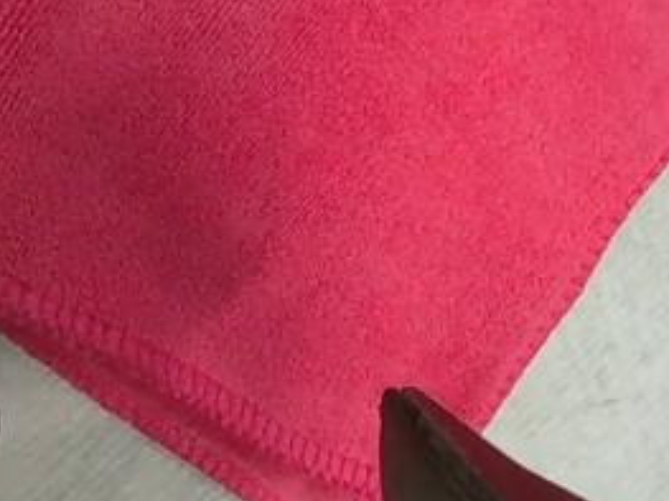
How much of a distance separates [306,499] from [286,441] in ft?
0.06

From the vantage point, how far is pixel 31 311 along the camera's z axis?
0.15 metres

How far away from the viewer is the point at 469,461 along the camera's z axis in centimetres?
11.0

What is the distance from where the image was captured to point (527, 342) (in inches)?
8.57

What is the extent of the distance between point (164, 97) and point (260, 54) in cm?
1.8

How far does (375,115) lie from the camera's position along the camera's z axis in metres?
0.18

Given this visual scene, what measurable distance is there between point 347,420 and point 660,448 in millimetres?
118

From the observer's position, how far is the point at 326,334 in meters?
0.19

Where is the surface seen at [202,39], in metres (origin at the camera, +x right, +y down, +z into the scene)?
(-0.021, -0.033, 0.155)

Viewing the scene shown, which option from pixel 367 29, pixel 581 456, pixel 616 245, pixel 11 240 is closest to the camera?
pixel 11 240

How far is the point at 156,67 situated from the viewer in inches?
6.02

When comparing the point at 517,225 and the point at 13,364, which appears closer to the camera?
the point at 13,364

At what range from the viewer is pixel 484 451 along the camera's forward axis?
113 millimetres

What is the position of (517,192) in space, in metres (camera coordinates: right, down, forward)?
(0.035, -0.011, 0.203)

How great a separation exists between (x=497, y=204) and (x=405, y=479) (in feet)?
0.28

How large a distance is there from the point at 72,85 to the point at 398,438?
7.0 centimetres

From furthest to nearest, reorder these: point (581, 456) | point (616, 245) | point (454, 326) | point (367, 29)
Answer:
point (581, 456) → point (616, 245) → point (454, 326) → point (367, 29)

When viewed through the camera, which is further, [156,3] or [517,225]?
[517,225]

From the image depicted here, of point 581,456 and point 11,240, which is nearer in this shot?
point 11,240

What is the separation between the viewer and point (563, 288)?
0.22m

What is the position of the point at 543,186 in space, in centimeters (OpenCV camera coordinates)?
(4.1, -1.3, 20.7)

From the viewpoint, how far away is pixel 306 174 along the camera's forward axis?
176 mm

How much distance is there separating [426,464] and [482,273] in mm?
91
